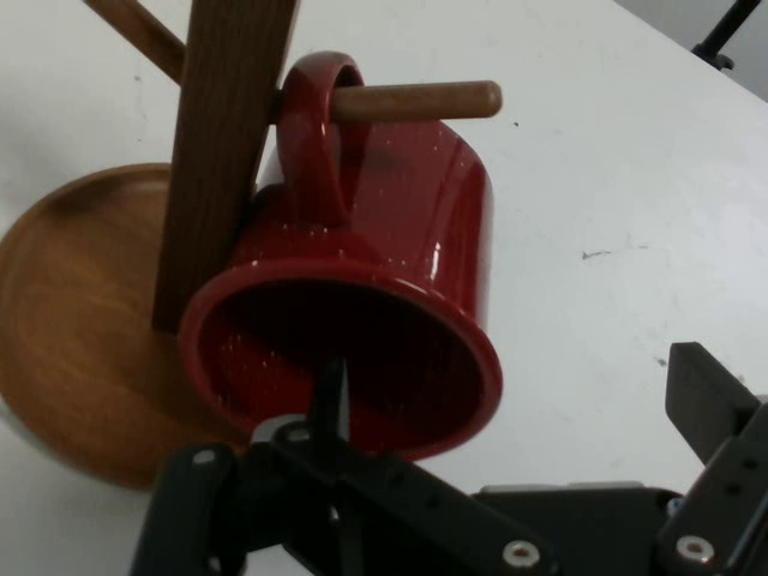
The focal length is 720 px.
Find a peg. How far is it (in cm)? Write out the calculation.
Location: (420, 99)
Edges: (333, 106), (502, 98)
Size in pixels = sqrt((502 - 333)**2 + (106 - 98)**2) = 169 px
True size ~ 4.5 cm
Depth = focal length * true size / size in pixels = 720 * 4.5 / 169 = 19.2 cm
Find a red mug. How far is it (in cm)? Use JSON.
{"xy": [396, 252], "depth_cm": 19.9}
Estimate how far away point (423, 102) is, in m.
0.186
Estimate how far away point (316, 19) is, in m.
0.453
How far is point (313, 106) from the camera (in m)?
0.193
